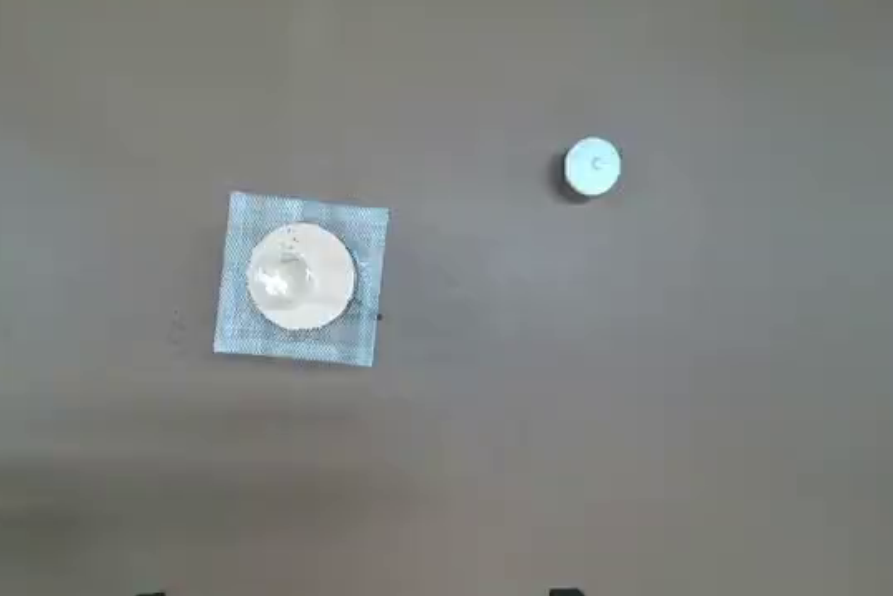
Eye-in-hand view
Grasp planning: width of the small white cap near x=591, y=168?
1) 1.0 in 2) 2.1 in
2)

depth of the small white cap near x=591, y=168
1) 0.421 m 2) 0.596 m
2)

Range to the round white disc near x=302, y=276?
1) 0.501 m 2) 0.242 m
1)

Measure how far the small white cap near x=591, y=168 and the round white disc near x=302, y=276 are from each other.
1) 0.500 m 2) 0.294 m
2)

